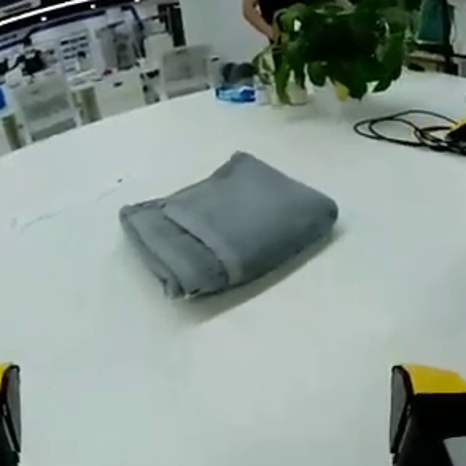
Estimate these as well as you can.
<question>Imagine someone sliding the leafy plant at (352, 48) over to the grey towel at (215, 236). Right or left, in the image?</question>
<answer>Left.</answer>
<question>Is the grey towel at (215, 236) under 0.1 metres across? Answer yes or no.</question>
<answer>No.</answer>
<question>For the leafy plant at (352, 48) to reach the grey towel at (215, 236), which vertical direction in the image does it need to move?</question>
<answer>Down.</answer>
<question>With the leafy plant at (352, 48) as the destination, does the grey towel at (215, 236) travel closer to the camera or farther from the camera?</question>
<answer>Farther.</answer>
